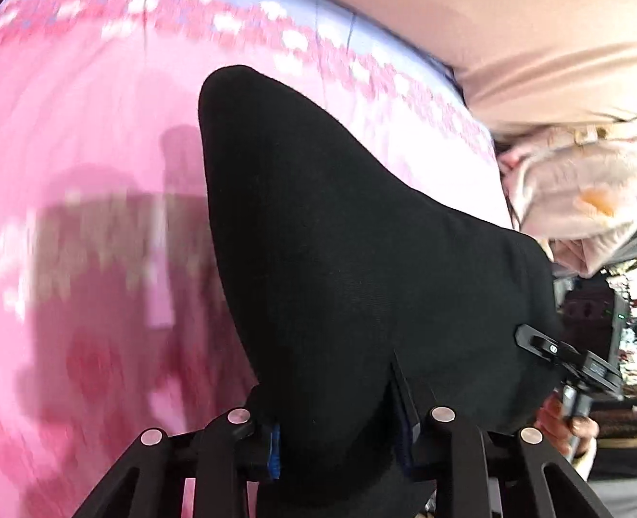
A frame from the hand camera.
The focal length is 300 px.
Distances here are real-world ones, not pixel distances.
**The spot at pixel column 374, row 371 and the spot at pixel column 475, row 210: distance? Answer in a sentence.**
I'd say 0.454 metres.

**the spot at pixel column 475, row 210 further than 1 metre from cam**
No

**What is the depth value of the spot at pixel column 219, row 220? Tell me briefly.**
Close to 0.116 metres.

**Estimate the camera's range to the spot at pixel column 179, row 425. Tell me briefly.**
Somewhere near 0.150 metres.

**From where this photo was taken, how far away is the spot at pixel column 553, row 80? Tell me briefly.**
About 0.371 metres.

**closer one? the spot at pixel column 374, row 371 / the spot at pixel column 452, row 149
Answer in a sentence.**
That would be the spot at pixel column 374, row 371.

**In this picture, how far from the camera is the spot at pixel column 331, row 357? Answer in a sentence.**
The camera is 0.101 metres from the spot at pixel column 331, row 357.

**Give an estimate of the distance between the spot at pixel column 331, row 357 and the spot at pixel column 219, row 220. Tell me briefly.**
0.069 metres or so.

